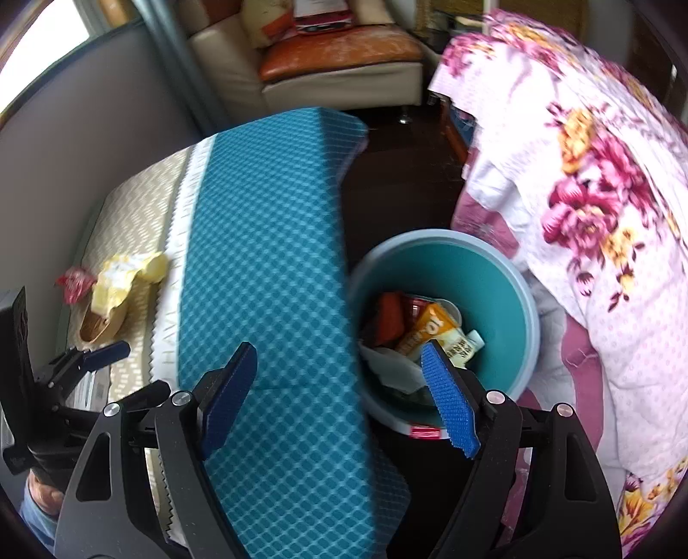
Give the pixel coordinates of a teal bin.
Answer:
(x=508, y=275)
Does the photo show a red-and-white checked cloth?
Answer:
No.
From this vantage point, how far off is the orange packet in centimetres?
Answer:
33.8
